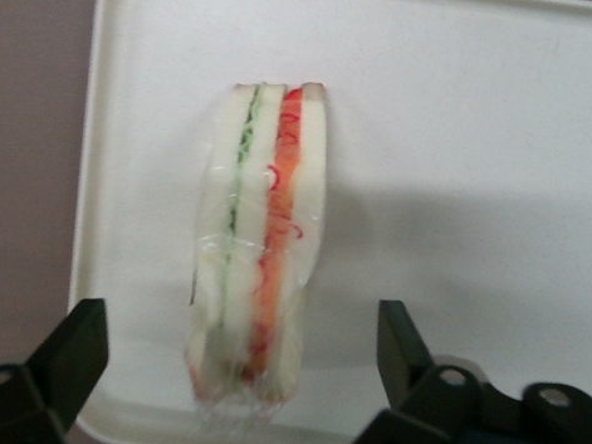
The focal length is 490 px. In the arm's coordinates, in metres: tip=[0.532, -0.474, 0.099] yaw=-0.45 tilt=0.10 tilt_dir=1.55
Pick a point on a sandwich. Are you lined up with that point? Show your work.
Sandwich: pixel (260, 237)
Going straight down, the gripper lands at: (250, 295)
Gap right in the image ≈ 0.003 m
Gap up in the image ≈ 0.018 m
Image right, in the arm's axes = (cos(yaw), sin(yaw)) = (cos(-0.45), sin(-0.45)) = (0.900, -0.435)
Image up, in the arm's axes = (-sin(yaw), cos(yaw)) = (0.435, 0.900)
Move = gap right * image right + gap up * image up = 0.003 * (0.900, -0.435) + 0.018 * (0.435, 0.900) = (0.011, 0.015) m
Target = tip + move = (0.532, -0.474) + (0.011, 0.015) = (0.543, -0.459) m
Length of the move = sqrt(0.011^2 + 0.015^2) = 0.019 m
Lined up (within 0.02 m)? 0.019 < 0.02, so yes
